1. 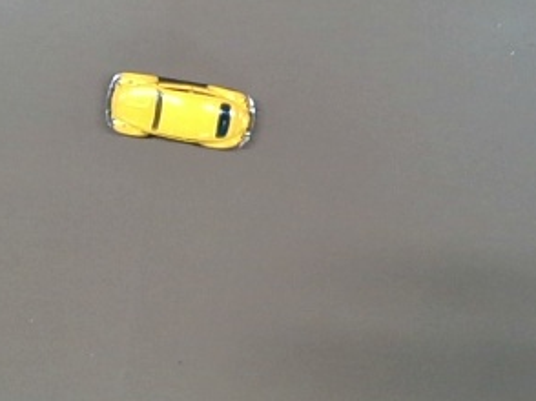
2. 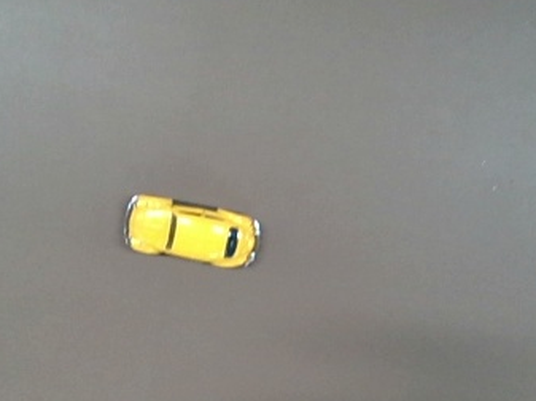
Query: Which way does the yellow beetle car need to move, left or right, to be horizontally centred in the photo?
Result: right
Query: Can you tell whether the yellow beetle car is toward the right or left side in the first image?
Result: left
